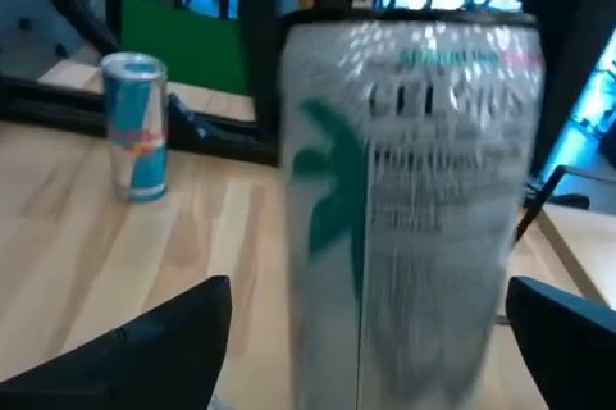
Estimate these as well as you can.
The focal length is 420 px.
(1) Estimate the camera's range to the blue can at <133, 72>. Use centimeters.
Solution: 35.0 cm or so.
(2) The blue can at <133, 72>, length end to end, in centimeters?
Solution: Best guess, 13.7 cm.
